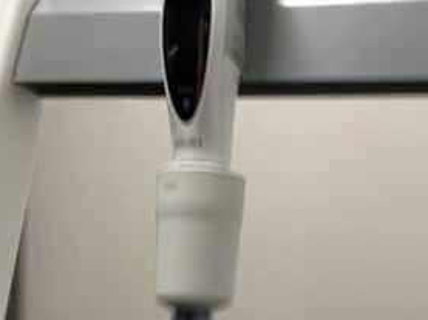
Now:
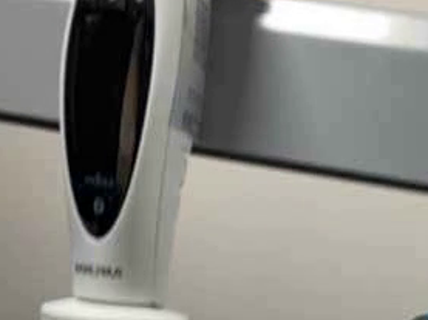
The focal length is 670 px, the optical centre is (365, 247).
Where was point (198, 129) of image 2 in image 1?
[243, 65]
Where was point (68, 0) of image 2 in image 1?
[161, 10]
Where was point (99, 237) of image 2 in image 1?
[187, 122]
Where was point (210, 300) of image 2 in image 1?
out of view
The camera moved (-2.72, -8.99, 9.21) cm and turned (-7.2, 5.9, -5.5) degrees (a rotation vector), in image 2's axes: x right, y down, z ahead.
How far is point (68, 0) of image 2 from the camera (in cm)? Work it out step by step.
Match in image 1: (161, 10)
Lens distortion: too large to triangulate
Estimated depth ≈ 21.0 cm
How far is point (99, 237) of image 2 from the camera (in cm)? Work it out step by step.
Match in image 1: (187, 122)
Lens distortion: small
With the camera's turn undone = (187, 122) rotated by (7.2, -5.9, 5.5) degrees = (121, 5)
Disparity in y = 5 - 237 = -232 px
Pixels from centre = 5 - 247 = -242 px
Depth = (focal length * move down - pixels from centre * move ahead) / disparity = (670 * (-8.99) - (-242) * 9.21) / (-232) = (-6023.3 - (-2228.82)) / (-232) = -3794.48 / (-232) = 16.4 cm
